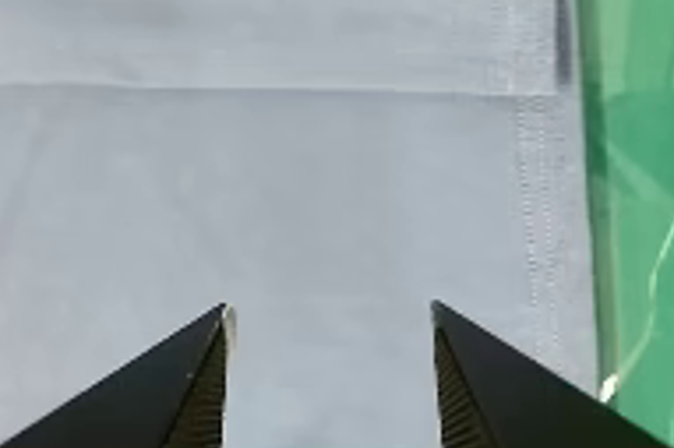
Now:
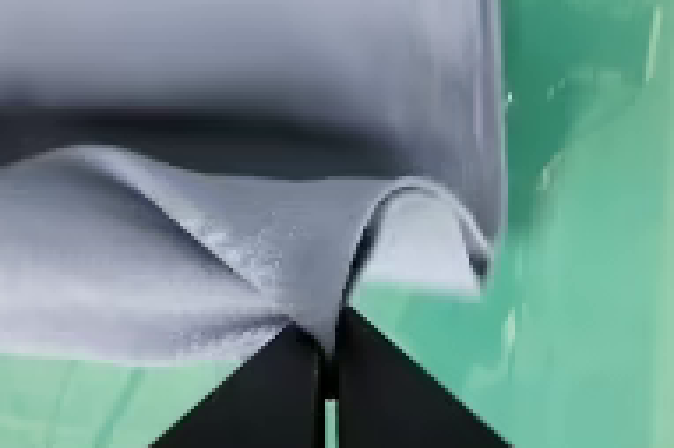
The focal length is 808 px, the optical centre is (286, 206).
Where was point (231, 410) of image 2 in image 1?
on the gripper
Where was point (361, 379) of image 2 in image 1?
on the gripper
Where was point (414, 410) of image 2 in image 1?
on the gripper
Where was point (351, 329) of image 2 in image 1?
on the gripper
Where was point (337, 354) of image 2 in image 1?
on the gripper
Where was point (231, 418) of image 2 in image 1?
on the gripper
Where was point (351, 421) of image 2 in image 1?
on the gripper
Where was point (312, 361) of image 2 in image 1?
on the gripper
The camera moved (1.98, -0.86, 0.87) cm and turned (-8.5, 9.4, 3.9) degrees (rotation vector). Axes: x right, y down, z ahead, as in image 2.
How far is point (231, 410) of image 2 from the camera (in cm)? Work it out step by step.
In image 1: it moves with the camera, so can't triangulate
Depth ≈ 11.6 cm
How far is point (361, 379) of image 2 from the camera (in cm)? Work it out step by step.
In image 1: it moves with the camera, so can't triangulate
Depth ≈ 13.3 cm
